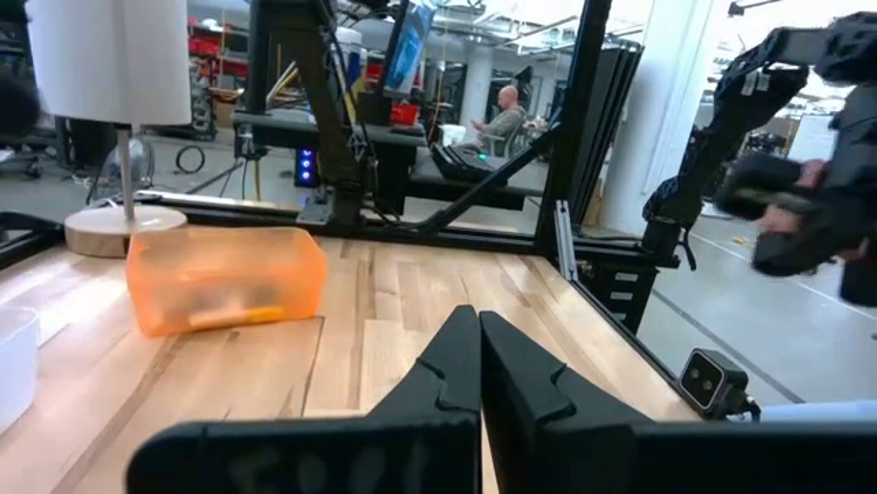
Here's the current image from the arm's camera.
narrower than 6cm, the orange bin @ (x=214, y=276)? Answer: no
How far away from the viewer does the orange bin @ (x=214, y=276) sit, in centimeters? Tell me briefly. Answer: Looking through the camera, the orange bin @ (x=214, y=276) is about 41.9cm away.
